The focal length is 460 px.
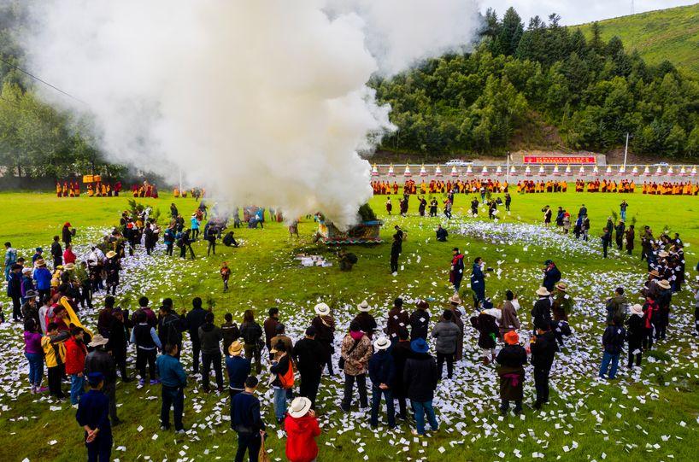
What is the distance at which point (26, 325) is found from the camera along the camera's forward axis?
12.0 metres

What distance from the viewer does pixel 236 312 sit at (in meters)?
19.0

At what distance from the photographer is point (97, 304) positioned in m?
19.8

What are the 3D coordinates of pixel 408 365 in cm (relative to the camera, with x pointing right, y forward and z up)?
(131, 1023, -296)

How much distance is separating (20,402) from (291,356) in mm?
7332

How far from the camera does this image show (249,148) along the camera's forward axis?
21.6m

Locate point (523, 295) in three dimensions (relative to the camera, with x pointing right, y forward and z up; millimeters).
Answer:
(8107, 21641, -2988)

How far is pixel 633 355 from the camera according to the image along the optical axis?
48.9ft

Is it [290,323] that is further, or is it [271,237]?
[271,237]

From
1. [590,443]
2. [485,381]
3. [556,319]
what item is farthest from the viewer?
[556,319]

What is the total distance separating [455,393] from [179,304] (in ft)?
41.6

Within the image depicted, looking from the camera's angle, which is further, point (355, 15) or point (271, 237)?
point (271, 237)

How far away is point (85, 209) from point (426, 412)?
4402cm

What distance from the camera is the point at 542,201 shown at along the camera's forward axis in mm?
55688

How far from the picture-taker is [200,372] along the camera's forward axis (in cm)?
1369

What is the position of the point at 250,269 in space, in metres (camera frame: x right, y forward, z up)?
(-5.25, 24.67, -2.04)

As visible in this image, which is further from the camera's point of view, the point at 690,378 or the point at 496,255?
the point at 496,255

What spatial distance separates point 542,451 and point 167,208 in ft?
142

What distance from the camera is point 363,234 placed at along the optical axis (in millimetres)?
28766

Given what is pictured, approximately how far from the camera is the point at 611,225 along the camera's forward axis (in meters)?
29.1

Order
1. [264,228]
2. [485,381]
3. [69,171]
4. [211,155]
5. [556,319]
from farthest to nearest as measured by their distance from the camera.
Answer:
[69,171] → [264,228] → [211,155] → [556,319] → [485,381]

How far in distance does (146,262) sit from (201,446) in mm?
18229

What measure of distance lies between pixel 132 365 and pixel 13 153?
2903 inches
